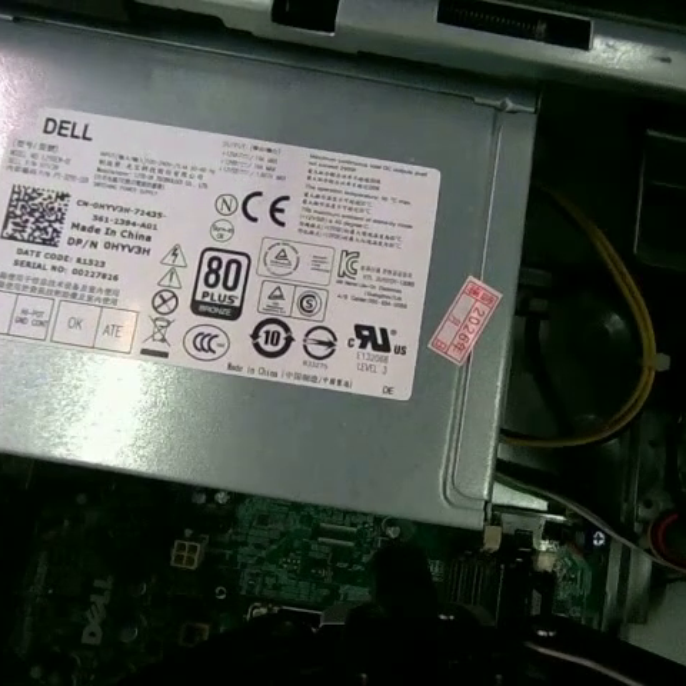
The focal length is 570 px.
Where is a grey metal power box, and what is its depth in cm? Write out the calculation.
Location: (15, 375)
Opposite edges: (165, 477), (235, 37)
Apparent size = sqrt((235 - 165)^2 + (477 - 37)^2) = 446 px
Real size ≈ 8.0 cm
Depth = focal length * real size / apparent size = 570 * 8.0 / 446 = 10.2 cm
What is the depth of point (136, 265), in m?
0.098
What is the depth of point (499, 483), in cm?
24.4
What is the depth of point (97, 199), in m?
0.099
